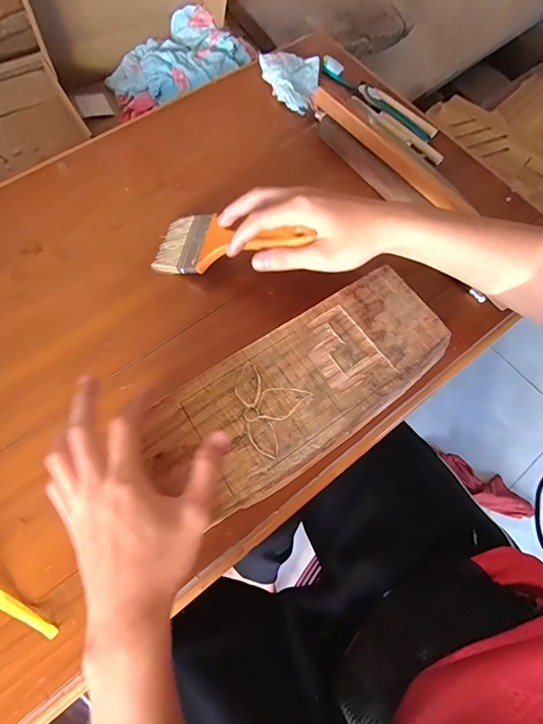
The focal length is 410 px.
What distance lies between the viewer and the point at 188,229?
45.1 cm

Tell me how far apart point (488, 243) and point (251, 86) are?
41.3 cm

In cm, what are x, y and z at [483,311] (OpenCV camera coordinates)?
(23.5, -5.6, 45.2)

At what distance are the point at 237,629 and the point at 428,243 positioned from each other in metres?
0.462

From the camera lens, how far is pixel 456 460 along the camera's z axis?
1.046 m

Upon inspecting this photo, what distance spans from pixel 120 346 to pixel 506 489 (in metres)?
1.041

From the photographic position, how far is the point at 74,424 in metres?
0.301

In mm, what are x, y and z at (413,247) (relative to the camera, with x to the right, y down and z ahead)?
(127, -102, 364)

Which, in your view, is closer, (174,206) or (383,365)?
(383,365)

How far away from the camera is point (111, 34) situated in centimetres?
70.7

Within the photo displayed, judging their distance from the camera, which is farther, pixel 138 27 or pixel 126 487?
pixel 138 27

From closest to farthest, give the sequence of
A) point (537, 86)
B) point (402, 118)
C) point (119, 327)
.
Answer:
point (119, 327)
point (402, 118)
point (537, 86)

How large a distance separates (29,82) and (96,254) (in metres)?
0.508

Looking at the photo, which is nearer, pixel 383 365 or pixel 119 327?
pixel 383 365

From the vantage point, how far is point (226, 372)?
0.373 metres

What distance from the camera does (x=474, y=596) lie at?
392 mm

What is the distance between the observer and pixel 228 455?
1.129 feet

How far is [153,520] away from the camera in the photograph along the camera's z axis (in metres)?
0.274

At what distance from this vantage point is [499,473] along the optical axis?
3.516 feet

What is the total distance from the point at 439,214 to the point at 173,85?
21.87 inches

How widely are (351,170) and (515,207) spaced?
206 millimetres

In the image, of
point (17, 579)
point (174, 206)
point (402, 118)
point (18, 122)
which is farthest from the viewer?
point (18, 122)

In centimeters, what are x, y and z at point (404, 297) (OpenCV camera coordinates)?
(13.3, -6.5, 40.8)
